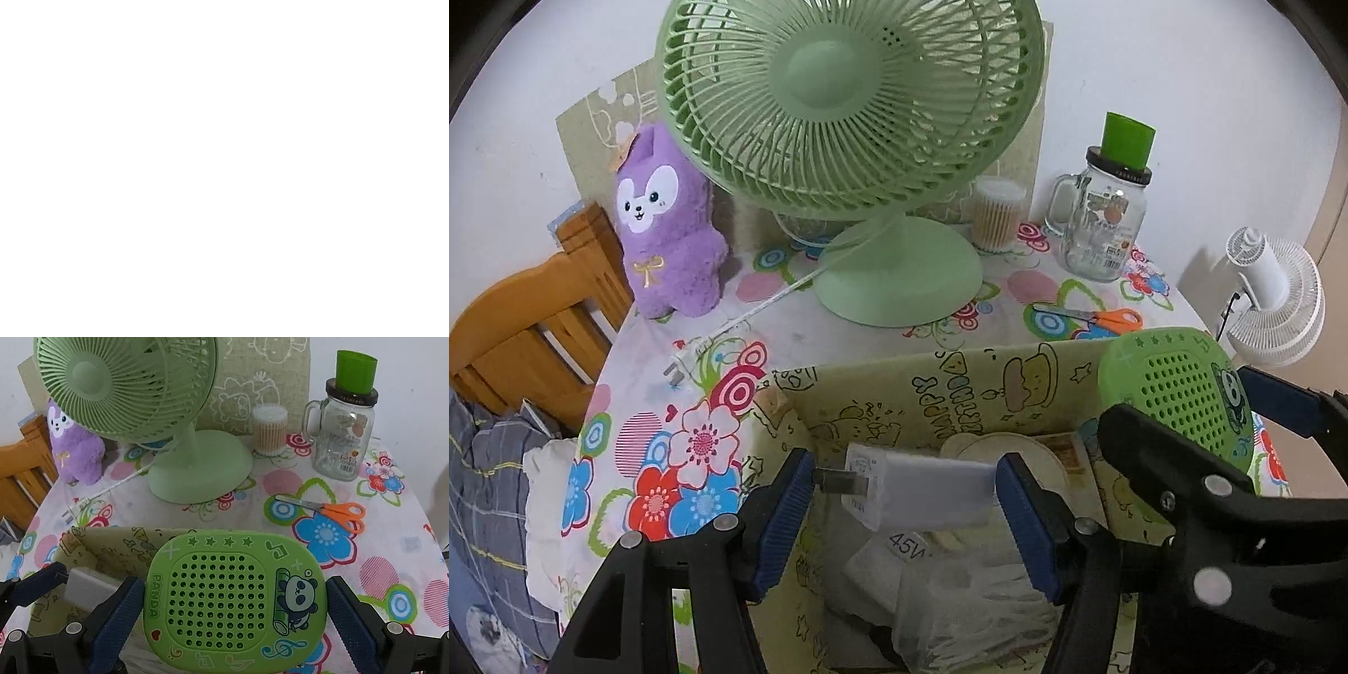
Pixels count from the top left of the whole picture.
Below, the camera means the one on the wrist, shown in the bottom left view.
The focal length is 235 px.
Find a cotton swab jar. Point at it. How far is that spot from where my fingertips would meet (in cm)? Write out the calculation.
Where the fingertips would meet: pixel (236, 579), depth ≈ 12.9 cm
Cotton swab jar: pixel (269, 430), depth ≈ 34.8 cm
Ahead = object depth - fingertip depth = 34.8 - 12.9 = 21.9 cm
Right of the fingertips ≈ 5.3 cm
Down from the fingertips ≈ -16.7 cm
Total distance = √(ahead² + right² + down²) = √(21.9² + 5.3² + (-16.7)²) = 28.0 cm
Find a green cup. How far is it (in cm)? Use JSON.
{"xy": [356, 372], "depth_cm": 21.3}
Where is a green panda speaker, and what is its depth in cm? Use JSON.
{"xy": [233, 600], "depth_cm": 10.7}
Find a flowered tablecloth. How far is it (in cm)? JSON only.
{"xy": [389, 558], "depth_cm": 24.2}
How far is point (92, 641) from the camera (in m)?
0.061
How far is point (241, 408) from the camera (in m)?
0.404
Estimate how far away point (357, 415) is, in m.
0.248
